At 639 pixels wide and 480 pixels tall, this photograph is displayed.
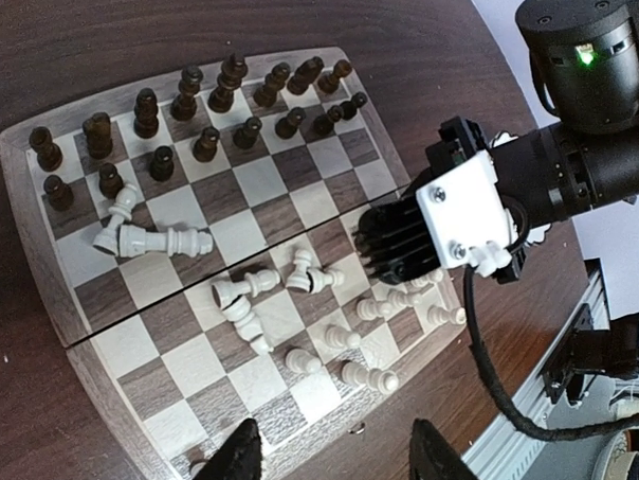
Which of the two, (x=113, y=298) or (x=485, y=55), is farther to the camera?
(x=485, y=55)

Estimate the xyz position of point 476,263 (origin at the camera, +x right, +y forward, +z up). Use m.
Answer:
(0.067, 0.142, -0.010)

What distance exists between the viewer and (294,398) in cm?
22.0

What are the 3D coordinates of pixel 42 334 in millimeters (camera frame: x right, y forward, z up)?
(-177, 175, -58)

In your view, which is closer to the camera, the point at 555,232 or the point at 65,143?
the point at 65,143

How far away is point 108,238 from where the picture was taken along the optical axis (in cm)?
17.2

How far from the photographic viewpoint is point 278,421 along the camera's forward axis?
0.21 meters

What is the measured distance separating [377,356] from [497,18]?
0.62 metres

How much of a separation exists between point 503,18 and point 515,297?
49.5 centimetres

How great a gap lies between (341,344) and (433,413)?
0.15 meters

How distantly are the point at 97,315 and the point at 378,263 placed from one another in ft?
0.52

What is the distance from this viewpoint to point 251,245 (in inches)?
8.90

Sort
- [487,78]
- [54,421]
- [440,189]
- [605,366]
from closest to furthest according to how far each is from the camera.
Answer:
1. [440,189]
2. [54,421]
3. [605,366]
4. [487,78]

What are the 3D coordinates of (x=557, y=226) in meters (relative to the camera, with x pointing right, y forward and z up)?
(0.380, 0.484, 0.025)

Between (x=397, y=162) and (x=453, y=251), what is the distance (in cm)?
17.7

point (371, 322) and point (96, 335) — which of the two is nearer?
point (96, 335)

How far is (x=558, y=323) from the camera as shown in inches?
17.38

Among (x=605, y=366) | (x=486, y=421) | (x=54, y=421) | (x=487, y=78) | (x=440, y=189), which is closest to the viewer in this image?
(x=440, y=189)

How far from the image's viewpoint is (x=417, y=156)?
1.144 ft

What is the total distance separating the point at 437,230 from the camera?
13.7cm

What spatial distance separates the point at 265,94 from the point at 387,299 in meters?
0.18

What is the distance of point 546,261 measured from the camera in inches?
17.58

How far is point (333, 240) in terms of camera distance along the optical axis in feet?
0.84
